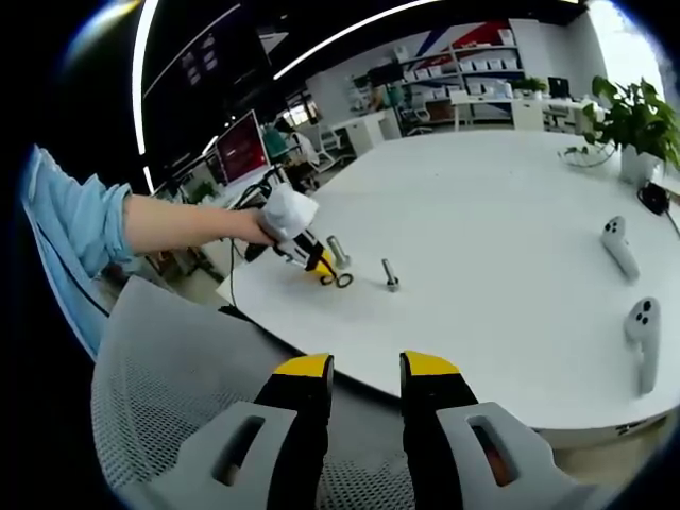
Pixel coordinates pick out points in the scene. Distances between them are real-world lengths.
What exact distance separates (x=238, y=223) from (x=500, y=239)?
0.439 m

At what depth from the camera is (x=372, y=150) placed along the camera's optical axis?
3.658 feet

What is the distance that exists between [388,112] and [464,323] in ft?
13.053

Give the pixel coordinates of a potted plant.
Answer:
(635, 128)

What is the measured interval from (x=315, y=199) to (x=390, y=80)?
3.518 m

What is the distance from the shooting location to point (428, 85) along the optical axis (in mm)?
3795

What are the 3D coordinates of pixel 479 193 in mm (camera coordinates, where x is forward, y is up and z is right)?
(459, 145, 291)

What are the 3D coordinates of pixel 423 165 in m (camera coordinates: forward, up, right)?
(0.712, 0.312, 0.233)

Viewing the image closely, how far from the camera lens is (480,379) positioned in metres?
0.193

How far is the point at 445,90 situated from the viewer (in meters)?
3.683

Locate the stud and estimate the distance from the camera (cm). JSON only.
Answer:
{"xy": [338, 251], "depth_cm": 43.1}

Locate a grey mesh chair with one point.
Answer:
[181,394]

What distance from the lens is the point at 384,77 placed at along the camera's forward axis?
9.548 ft

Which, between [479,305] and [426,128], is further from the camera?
[426,128]

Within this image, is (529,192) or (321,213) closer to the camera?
(529,192)

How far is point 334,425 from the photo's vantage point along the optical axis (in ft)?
0.698

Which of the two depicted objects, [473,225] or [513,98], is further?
[513,98]

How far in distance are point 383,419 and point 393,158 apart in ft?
2.943

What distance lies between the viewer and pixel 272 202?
288mm

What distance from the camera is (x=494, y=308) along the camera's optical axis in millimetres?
251
